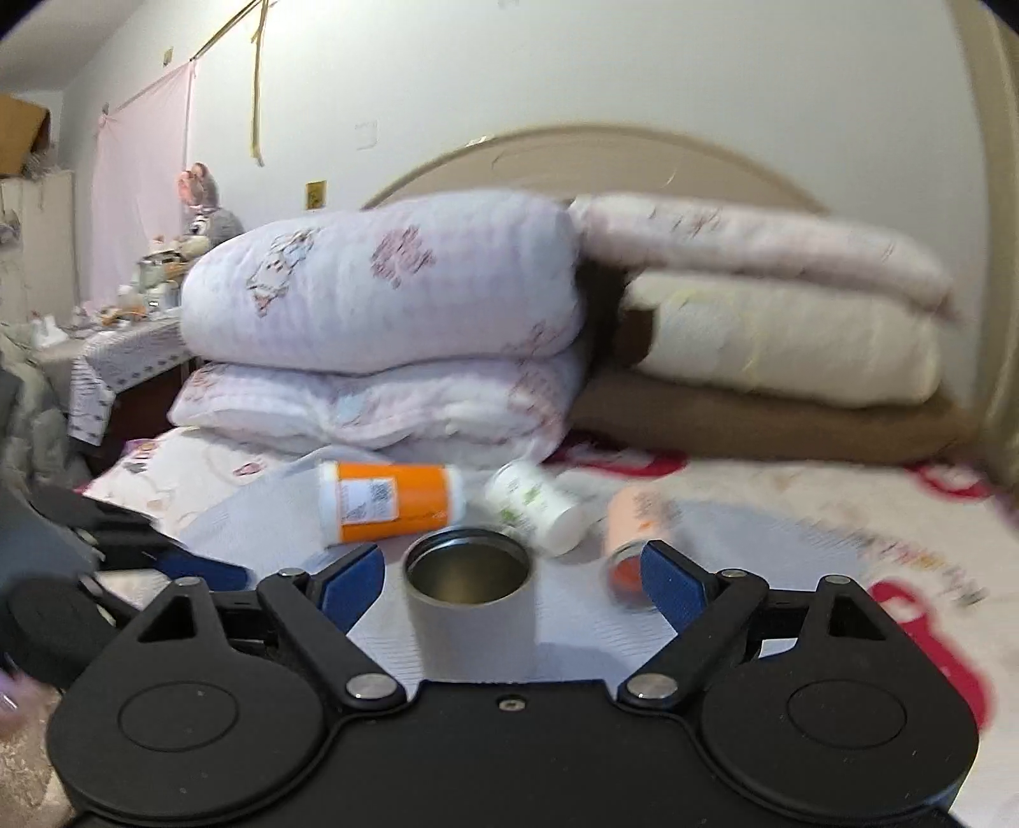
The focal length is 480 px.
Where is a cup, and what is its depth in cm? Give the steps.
Location: (469, 582)
Endpoints: (407, 604), (535, 604)
Apparent size = 535 - 407 = 128 px
Actual size ~ 6.7 cm
Depth = focal length * actual size / apparent size = 480 * 6.7 / 128 = 25.1 cm
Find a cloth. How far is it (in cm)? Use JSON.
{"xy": [447, 274], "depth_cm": 50.1}
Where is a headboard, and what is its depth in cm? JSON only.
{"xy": [560, 162], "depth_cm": 88.9}
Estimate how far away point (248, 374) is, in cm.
62.4
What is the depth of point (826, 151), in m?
0.728
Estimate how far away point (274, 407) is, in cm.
60.9
